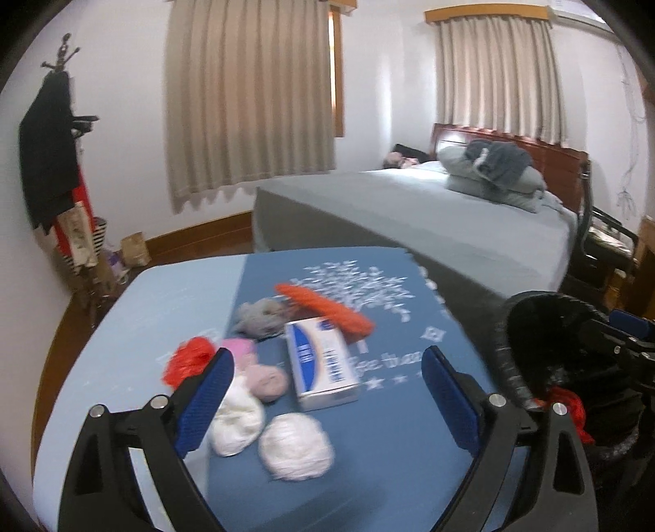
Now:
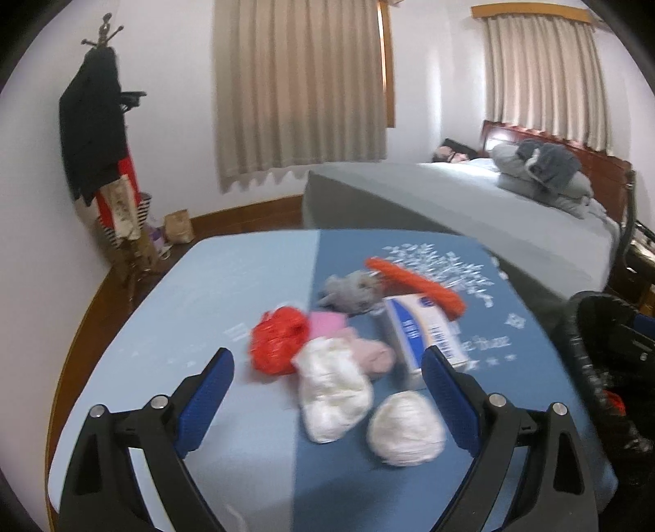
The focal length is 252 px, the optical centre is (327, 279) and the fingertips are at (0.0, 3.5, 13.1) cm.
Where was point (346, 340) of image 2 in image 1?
[243, 366]
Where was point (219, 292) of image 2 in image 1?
[154, 322]
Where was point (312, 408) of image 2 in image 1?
[214, 426]
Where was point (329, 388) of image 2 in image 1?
[223, 409]
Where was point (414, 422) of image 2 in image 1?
[290, 442]
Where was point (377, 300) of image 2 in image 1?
[284, 325]
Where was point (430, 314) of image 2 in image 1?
[327, 338]
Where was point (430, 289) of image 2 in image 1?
[331, 312]
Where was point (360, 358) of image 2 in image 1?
[253, 383]
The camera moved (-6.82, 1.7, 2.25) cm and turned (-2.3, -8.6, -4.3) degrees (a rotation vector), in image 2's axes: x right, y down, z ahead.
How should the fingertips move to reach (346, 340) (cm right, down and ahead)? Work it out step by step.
Match in image 1: (243, 366)
Lens distortion: too large to triangulate
Estimated depth ≈ 21.3 cm
Right of the camera ≈ 1.7 cm
Down from the camera ≈ 5.3 cm
Offset = (right, down, depth) - fingertips = (1.7, 5.3, 21.3) - (0.0, 3.5, 13.1) = (1.7, 1.8, 8.2) cm
Is that point where the fingertips would close? no
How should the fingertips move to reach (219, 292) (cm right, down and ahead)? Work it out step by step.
Match in image 1: (154, 322)
Lens distortion: too large to triangulate
Estimated depth ≈ 33.6 cm
Right of the camera ≈ -15.4 cm
Down from the camera ≈ 1.9 cm
Offset = (right, down, depth) - fingertips = (-15.4, 1.9, 33.6) - (0.0, 3.5, 13.1) = (-15.4, -1.6, 20.5) cm
Is that point where the fingertips would close? no
